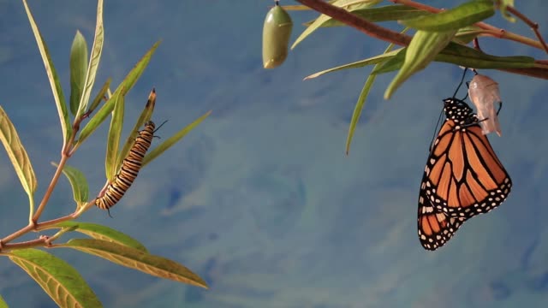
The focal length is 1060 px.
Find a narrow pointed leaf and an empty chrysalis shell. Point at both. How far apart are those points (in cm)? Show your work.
Narrow pointed leaf: pixel (136, 259), depth ≈ 48.3 cm
Empty chrysalis shell: pixel (485, 102), depth ≈ 42.1 cm
Offset across the image ≈ 16.2 cm
Depth offset = 48.3 − 42.1 = 6.2 cm
Straight-line distance = √(offset across the image² + depth offset²) = √(16.2² + 6.2²) = 17.3 cm
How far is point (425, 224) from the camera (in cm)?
59.0
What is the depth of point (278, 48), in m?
0.350
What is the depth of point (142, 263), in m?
0.483
